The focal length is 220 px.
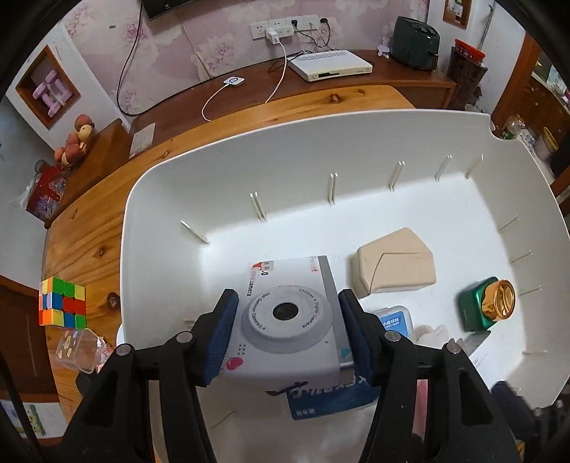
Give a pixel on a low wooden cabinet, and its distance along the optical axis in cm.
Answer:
(410,76), 70.8 cm

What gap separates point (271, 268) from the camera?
0.126m

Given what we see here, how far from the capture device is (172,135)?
2.239 ft

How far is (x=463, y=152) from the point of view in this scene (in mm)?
147

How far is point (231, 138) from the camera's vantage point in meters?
0.105

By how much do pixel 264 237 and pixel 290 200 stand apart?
37 mm

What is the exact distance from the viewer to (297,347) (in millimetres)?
84

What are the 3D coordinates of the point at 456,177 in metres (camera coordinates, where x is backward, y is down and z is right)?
(-0.176, -0.065, 0.184)

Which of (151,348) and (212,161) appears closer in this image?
(151,348)

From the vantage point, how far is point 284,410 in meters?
0.125

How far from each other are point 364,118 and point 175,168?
0.372 ft

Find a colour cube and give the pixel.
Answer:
(62,302)

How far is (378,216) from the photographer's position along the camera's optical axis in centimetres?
17.2

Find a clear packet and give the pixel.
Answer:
(77, 349)

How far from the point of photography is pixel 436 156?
148 millimetres

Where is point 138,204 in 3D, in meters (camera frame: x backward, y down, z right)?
(-0.103, -0.019, -0.083)

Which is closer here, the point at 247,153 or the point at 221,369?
the point at 221,369

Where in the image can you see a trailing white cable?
(285,63)

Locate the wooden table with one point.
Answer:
[89, 228]

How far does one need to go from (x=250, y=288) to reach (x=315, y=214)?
8.9 cm

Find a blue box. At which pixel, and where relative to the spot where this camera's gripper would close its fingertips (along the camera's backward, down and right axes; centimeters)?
(331, 399), offset (3.2, 5.7, 2.7)

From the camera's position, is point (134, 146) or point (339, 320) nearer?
point (339, 320)
